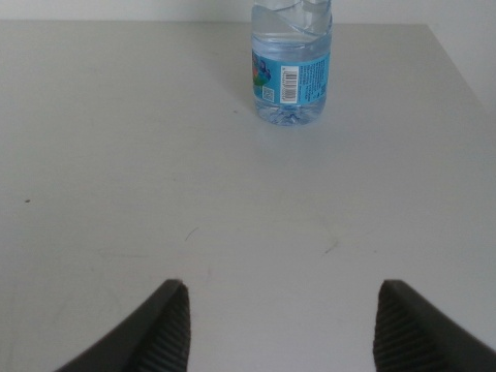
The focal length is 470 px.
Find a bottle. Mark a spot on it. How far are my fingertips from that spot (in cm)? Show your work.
Where the fingertips would meet: pixel (286, 309), depth ≈ 11.9 cm
Bottle: pixel (289, 62), depth ≈ 36.8 cm
Forward = object depth - fingertip depth = 36.8 - 11.9 = 24.9 cm
Right of the fingertips ≈ 1.7 cm
Down from the fingertips ≈ -12.8 cm
Straight-line distance = √(forward² + right² + down²) = √(24.9² + 1.7² + (-12.8)²) = 28.0 cm
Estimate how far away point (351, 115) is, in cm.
42.8
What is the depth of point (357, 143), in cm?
39.3
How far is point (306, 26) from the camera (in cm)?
36.3
